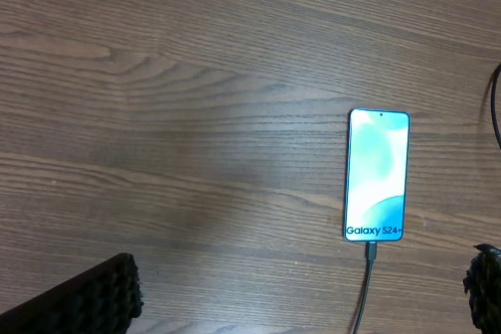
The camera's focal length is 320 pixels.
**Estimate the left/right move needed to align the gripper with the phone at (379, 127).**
Right by 99 mm

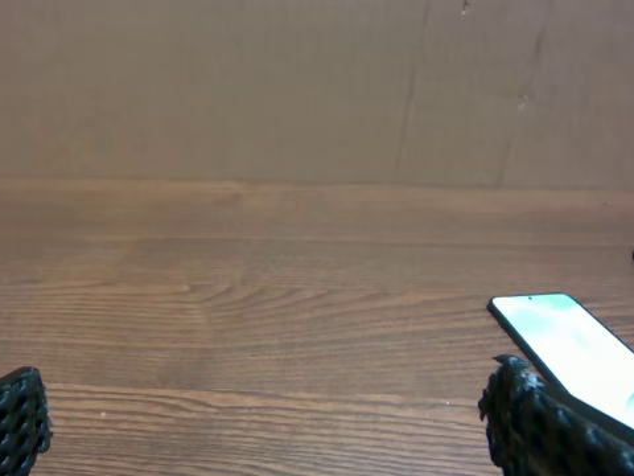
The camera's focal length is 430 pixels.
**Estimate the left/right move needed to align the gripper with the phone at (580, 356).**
Right by 243 mm

